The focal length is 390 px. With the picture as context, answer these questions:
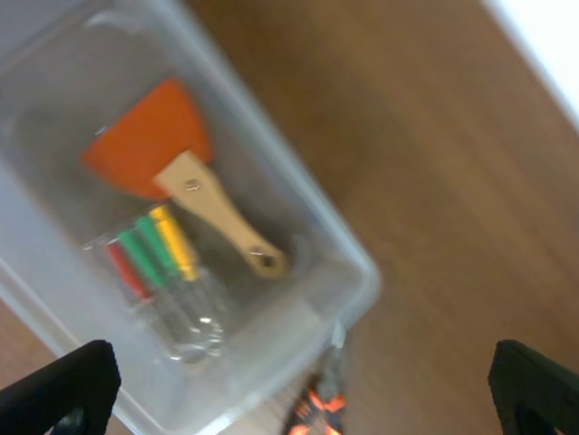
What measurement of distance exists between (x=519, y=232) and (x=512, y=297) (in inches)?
2.62

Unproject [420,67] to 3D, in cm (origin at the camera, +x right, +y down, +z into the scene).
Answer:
(12.4, -14.2, 36.5)

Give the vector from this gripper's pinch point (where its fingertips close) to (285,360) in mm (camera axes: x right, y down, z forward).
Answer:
(-5, 59, 162)

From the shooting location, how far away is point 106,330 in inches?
13.16

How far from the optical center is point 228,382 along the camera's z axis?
28.0 centimetres

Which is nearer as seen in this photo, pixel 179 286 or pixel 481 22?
pixel 179 286

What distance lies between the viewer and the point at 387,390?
0.376 metres

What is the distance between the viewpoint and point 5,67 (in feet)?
1.036

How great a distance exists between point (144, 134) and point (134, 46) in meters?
0.074

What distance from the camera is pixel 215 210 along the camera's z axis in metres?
0.328

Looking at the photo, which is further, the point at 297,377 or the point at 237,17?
the point at 297,377

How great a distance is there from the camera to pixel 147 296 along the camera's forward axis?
333 millimetres

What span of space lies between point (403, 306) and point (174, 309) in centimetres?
21.2

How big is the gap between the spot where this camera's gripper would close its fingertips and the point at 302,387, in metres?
0.295

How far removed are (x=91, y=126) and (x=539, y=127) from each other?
422mm

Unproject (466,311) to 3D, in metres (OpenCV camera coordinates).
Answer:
(0.176, 0.093, 0.384)

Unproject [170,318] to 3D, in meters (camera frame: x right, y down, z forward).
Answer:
(-0.102, 0.086, 0.338)

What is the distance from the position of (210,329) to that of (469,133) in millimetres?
304

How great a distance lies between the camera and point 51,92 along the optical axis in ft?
1.055

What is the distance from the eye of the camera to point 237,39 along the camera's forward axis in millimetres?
340

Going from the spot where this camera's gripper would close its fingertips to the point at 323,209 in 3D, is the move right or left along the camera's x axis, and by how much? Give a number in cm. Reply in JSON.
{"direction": "right", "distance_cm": 2.1}

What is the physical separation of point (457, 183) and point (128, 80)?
1.025 ft

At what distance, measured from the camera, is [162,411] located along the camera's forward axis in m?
0.274

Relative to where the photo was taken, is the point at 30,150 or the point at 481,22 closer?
the point at 30,150

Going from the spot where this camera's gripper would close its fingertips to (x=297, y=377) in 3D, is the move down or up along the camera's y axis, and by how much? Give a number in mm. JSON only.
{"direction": "down", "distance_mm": 114}
